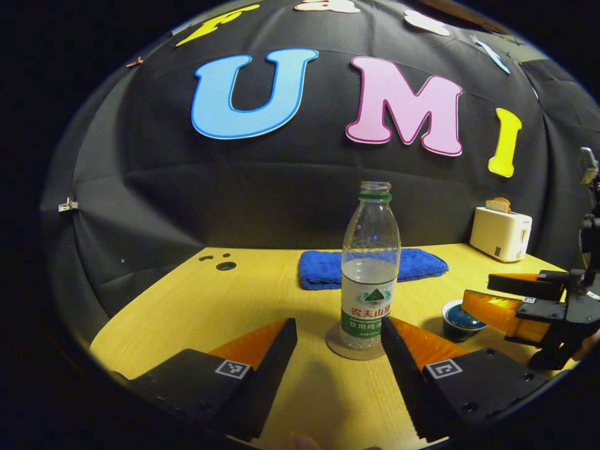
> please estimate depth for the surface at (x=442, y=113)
14.5 in.
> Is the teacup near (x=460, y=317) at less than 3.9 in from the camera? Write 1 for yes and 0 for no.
0
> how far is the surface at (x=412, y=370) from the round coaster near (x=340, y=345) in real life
7.4 in.
